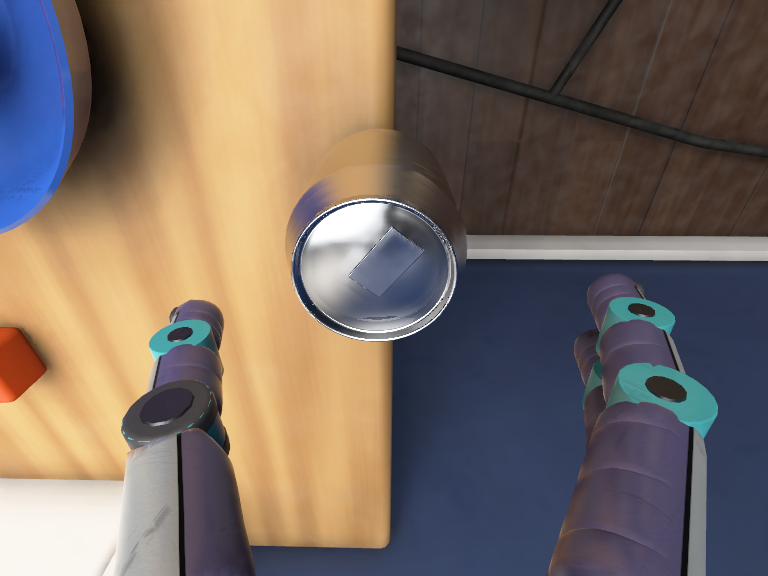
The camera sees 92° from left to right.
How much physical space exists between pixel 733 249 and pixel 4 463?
148.2 centimetres

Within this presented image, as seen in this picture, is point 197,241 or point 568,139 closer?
point 197,241

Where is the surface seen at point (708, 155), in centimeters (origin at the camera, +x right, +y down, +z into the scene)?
(83.1, -33.9, 94.6)

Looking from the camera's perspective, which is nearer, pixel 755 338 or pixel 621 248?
pixel 755 338

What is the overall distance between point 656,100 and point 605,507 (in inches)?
44.95

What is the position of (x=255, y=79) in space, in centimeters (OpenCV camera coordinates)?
(-6.0, -9.7, 17.2)

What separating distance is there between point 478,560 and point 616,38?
1.032 meters

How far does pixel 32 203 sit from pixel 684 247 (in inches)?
50.93

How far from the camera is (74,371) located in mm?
281

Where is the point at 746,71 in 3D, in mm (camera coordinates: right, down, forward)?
(828, -495, 845)

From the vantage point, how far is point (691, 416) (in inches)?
2.37

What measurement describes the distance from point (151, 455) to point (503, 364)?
69.4 cm

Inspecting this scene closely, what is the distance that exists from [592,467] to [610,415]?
11mm

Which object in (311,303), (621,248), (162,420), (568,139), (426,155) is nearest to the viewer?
(162,420)

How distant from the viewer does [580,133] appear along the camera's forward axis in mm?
924

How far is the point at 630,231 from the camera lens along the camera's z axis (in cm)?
106.5

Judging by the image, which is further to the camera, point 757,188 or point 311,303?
point 757,188

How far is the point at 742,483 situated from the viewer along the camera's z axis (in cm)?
50.6

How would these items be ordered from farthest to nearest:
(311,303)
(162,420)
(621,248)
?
(621,248)
(311,303)
(162,420)

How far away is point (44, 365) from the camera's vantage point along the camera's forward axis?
27.4cm

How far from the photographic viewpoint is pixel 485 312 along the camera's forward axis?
0.833 meters

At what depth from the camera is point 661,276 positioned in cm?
96.0

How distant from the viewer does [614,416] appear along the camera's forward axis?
6.3cm
